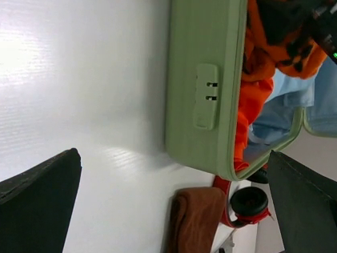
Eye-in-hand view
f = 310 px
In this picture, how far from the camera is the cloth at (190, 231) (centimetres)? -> 53.9 centimetres
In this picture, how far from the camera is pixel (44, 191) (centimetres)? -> 11.3 centimetres
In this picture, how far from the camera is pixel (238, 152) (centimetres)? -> 46.9 centimetres
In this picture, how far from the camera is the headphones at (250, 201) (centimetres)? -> 74.4 centimetres
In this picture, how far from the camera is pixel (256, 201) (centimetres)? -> 73.5 centimetres
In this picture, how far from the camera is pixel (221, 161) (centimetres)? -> 40.7 centimetres
